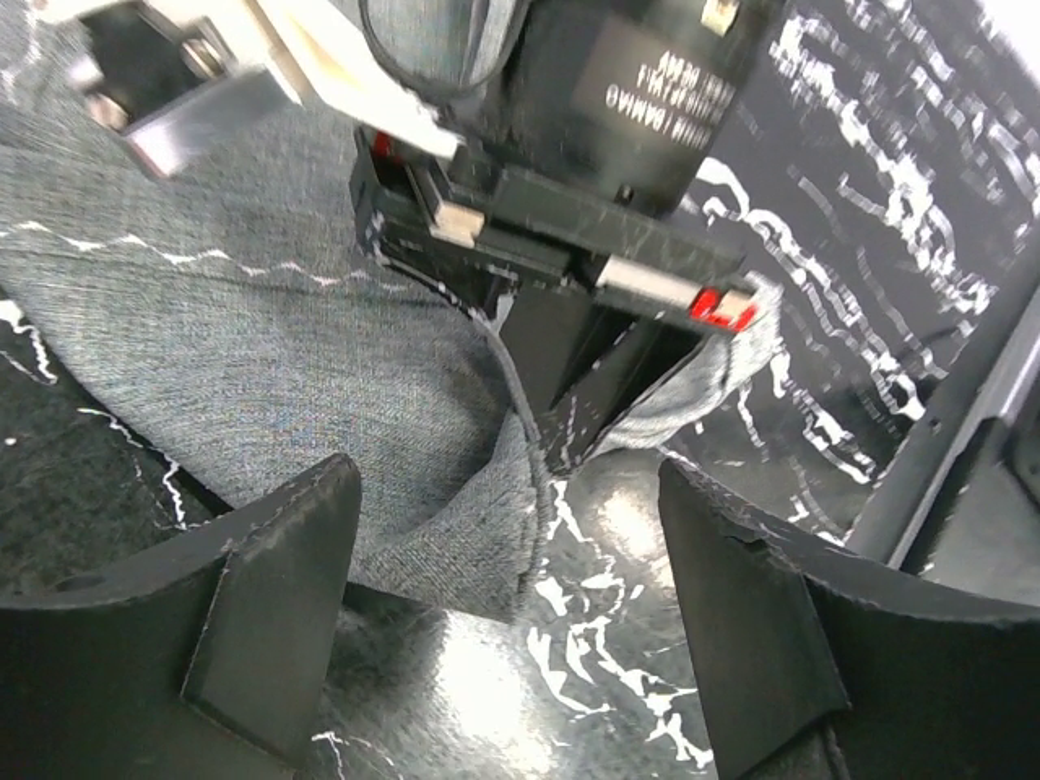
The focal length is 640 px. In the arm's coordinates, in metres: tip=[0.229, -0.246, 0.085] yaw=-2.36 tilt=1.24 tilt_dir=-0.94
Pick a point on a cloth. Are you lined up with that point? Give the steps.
Cloth: pixel (212, 301)
Spot straight below the gripper: (447, 510)
Error right in the picture ≈ -0.077 m
Error up in the picture ≈ 0.063 m
Picture right, in the arm's axes = (cos(yaw), sin(yaw)) = (cos(-2.36), sin(-2.36)) = (-0.710, -0.704)
Picture up, in the arm's axes = (-sin(yaw), cos(yaw)) = (0.704, -0.710)
Move = error right × picture right + error up × picture up = -0.077 × (-0.710, -0.704) + 0.063 × (0.704, -0.710) = (0.099, 0.009) m
Goal = tip + move = (0.229, -0.246) + (0.099, 0.009) = (0.328, -0.237) m
Distance to move = √(0.099² + 0.009²) = 0.099 m
Lined up (within 0.02 m)? 0.099 ≥ 0.02, so no
